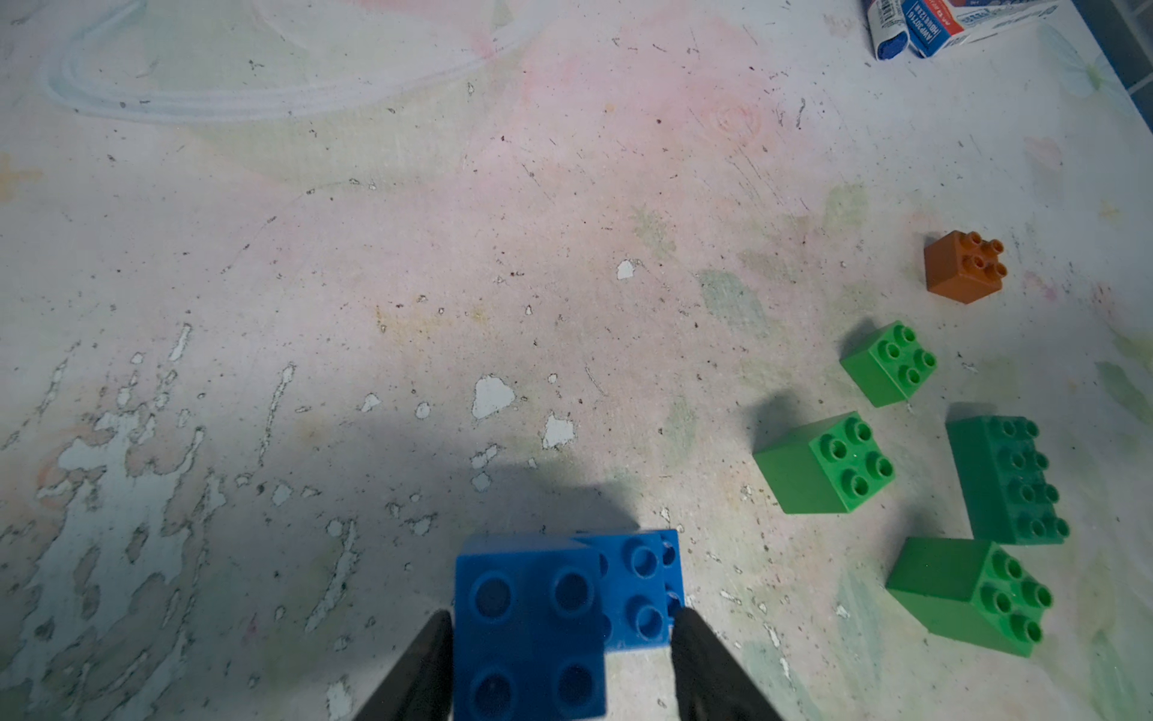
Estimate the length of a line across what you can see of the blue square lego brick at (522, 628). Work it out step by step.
Physical size ≈ 2.7 cm
Opposite edges: (455, 629), (599, 627)
Apparent size = √((599 − 455)² + (629 − 627)²) = 144 px
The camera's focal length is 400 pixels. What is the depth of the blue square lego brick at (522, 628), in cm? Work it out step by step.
Depth = focal length × physical size / apparent size = 400 × 2.7 / 144 = 7.5 cm
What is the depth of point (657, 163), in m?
0.240
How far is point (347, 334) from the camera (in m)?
0.184
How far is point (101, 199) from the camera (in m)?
0.179
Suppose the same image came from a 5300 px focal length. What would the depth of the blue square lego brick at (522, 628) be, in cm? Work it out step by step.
Depth = focal length × physical size / apparent size = 5300 × 2.7 / 144 = 99.4 cm
